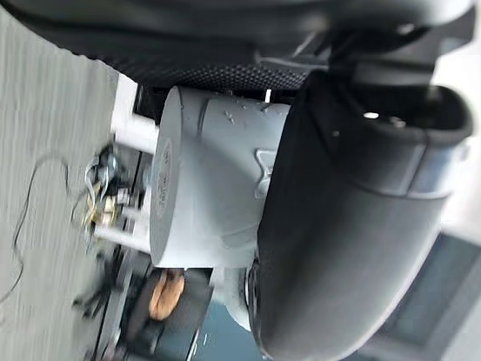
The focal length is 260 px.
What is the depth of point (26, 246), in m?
1.225
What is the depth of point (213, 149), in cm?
7.4
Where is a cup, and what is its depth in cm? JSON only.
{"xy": [202, 178], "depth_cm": 7.3}
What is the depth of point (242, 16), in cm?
4.3
